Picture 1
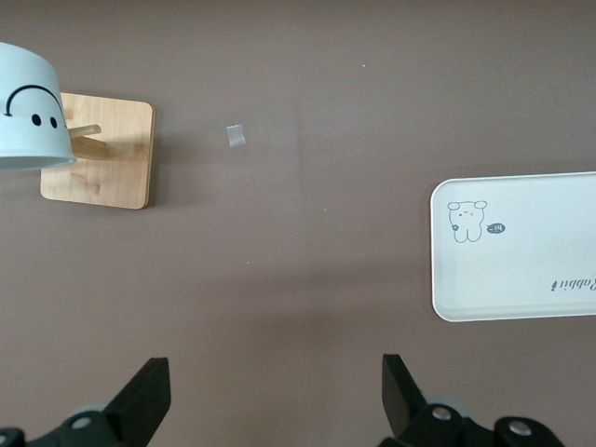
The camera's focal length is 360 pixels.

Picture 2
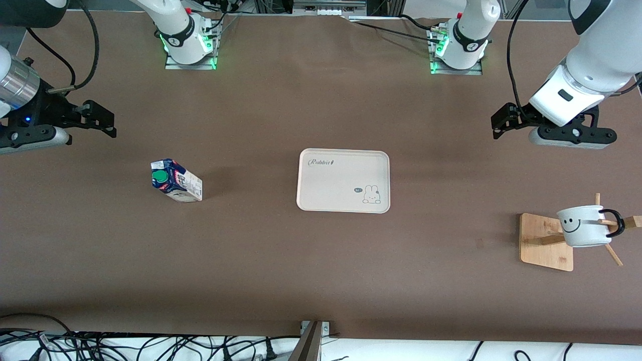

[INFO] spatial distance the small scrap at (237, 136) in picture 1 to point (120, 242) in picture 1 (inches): 9.6
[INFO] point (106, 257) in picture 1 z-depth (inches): 22.0
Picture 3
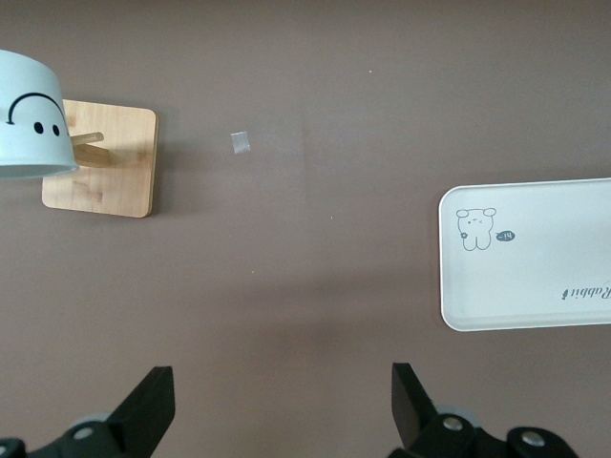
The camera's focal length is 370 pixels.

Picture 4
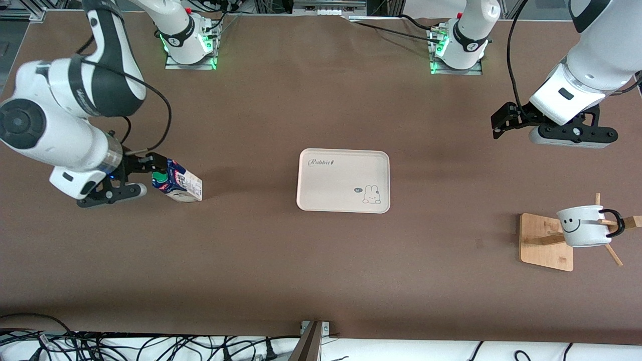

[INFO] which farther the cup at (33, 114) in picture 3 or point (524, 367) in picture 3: point (524, 367) in picture 3
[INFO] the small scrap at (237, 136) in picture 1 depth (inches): 21.3
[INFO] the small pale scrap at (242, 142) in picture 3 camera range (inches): 21.5
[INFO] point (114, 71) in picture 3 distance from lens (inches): 21.2
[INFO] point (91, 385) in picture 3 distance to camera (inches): 22.7
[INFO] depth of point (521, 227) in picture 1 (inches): 21.5
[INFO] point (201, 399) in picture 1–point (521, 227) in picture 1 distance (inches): 22.3
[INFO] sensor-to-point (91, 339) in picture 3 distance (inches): 22.4
